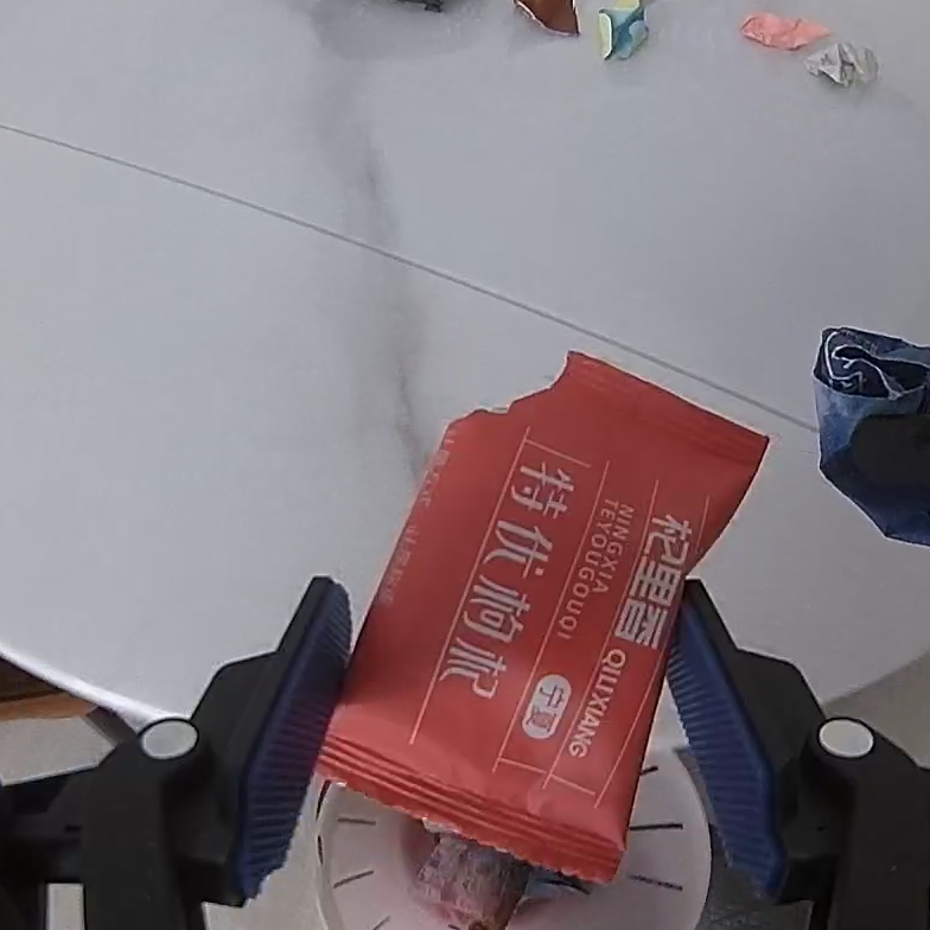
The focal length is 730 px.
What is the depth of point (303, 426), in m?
0.28
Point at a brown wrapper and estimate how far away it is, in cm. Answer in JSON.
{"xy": [545, 2], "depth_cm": 43.9}
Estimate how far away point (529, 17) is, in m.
0.45
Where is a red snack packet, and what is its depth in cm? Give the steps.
Position in the image: (541, 604)
Endpoints: (393, 551), (670, 649)
Apparent size = √((670 − 393)² + (649 − 551)²) = 294 px
Physical size ≈ 4.4 cm
Distance from the camera = focal length × physical size ÷ apparent size = 730 × 4.4 ÷ 294 = 10.9 cm
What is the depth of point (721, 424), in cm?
12.0
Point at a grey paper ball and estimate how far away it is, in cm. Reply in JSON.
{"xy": [843, 64], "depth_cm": 43.6}
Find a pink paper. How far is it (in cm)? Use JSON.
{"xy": [782, 32], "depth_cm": 45.5}
